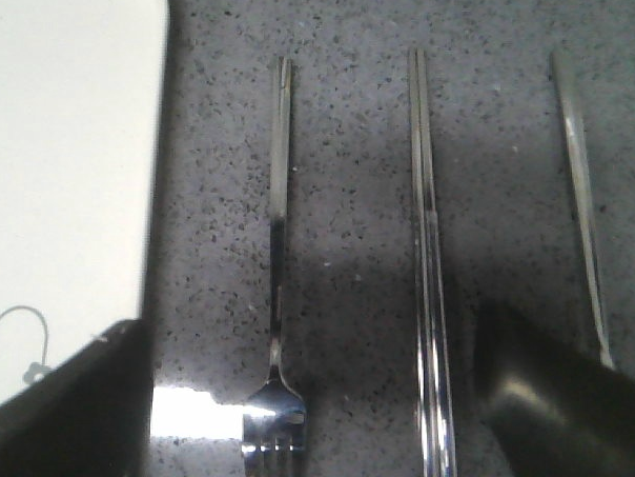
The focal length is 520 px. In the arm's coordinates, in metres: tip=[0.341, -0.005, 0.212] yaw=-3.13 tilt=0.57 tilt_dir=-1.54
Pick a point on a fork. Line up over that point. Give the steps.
Fork: pixel (273, 413)
Spot straight below the gripper: (322, 339)
Gap right in the image ≈ -0.019 m
Gap up in the image ≈ -0.026 m
Image right, in the arm's axes = (cos(yaw), sin(yaw)) = (cos(-3.13), sin(-3.13)) = (-1.000, -0.012)
Image up, in the arm's axes = (-sin(yaw), cos(yaw)) = (0.012, -1.000)
Move = gap right * image right + gap up * image up = -0.019 * (-1.000, -0.012) + (-0.026) * (0.012, -1.000) = (0.019, 0.026) m
Target = tip + move = (0.341, -0.005) + (0.019, 0.026) = (0.360, 0.021) m
Distance to move = sqrt(0.019^2 + 0.026^2) = 0.032 m
Lined up before the move (within 0.02 m)? 0.032 >= 0.02, so no
